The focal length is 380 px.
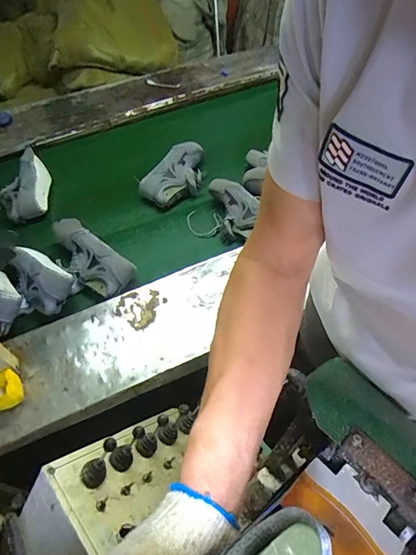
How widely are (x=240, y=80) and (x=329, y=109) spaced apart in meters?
1.338

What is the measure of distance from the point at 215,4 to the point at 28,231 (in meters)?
1.793

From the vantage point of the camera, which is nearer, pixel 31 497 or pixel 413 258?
pixel 413 258

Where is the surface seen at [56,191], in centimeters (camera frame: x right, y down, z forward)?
(-47.1, -26.9, 117.8)

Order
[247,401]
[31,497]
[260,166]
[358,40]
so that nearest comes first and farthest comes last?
1. [358,40]
2. [247,401]
3. [31,497]
4. [260,166]

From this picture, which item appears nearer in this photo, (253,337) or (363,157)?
(363,157)

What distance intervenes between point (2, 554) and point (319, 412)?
0.596 metres

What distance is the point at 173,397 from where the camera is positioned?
3.263ft

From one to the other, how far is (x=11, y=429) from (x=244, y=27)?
8.222 feet

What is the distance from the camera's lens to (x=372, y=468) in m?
0.384

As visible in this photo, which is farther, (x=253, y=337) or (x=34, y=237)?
(x=34, y=237)

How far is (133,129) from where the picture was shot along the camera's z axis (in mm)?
1345

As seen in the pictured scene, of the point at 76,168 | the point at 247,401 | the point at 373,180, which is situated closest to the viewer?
the point at 373,180

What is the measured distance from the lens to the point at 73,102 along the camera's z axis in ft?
4.538

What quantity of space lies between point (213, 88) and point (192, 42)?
36.19 inches

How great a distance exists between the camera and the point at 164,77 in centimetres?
142.6

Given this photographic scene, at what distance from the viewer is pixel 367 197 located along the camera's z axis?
0.890ft

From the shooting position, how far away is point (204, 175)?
1213mm

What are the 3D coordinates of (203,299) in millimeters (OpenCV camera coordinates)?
(-10, 51, 901)

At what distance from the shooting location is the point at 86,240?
970mm

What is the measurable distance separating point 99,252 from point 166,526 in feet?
2.467

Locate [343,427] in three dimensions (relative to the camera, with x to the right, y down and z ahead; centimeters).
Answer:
(15.1, 16.6, 42.0)

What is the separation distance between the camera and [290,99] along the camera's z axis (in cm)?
29.5
